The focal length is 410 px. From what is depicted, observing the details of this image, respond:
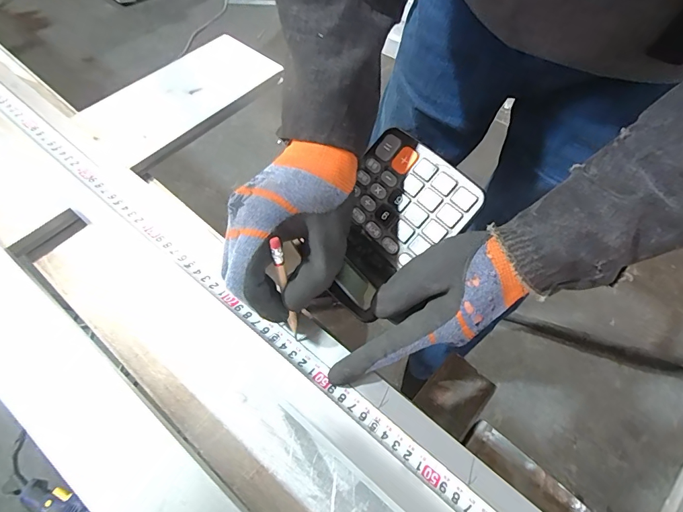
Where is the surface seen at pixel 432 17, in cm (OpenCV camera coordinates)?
(11.1, -29.0, 49.3)

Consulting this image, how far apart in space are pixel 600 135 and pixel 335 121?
1.037ft

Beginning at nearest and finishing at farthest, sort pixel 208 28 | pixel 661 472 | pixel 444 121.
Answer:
pixel 444 121
pixel 661 472
pixel 208 28

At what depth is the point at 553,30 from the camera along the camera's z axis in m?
0.39

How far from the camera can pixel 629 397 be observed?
103.7cm

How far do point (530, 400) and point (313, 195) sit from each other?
0.96 m

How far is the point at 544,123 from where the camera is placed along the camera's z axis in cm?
46.9

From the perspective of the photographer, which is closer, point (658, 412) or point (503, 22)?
point (503, 22)

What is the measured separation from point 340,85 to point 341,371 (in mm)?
210

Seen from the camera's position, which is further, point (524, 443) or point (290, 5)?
point (524, 443)

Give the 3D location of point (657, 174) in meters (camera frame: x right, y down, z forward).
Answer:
(0.207, -0.053, 0.263)

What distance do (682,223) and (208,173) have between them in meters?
1.25

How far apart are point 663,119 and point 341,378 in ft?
0.94

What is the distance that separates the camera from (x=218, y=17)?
1.88 metres

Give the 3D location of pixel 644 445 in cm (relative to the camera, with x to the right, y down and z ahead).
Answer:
(73.4, 45.9, 97.5)

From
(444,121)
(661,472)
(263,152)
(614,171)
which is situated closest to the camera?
(614,171)

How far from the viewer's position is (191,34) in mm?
1826

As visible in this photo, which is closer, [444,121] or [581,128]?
[581,128]

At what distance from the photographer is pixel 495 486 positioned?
281 mm

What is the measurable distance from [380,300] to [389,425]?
92mm

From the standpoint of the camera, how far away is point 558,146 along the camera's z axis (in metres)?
0.47

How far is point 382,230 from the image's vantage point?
351 mm

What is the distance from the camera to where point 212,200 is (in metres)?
1.31
